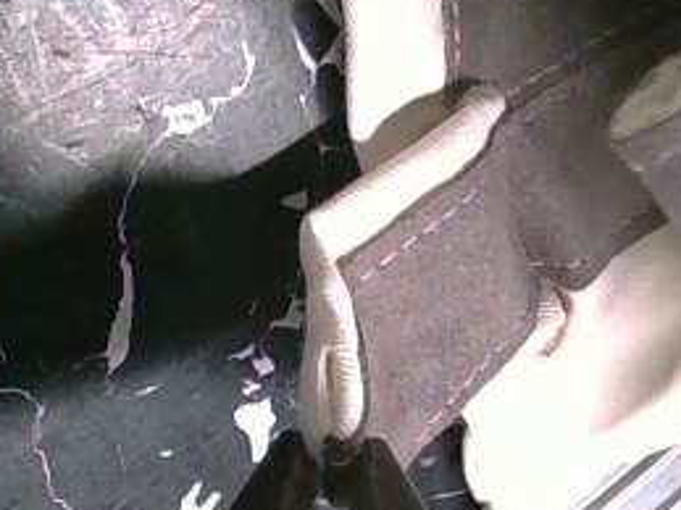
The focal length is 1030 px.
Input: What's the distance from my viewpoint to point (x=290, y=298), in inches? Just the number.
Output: 6.6
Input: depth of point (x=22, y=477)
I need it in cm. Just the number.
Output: 15.0
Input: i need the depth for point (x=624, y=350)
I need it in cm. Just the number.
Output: 21.0
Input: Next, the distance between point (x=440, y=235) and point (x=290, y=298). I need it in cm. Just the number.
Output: 2.7
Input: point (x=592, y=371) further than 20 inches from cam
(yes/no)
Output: no
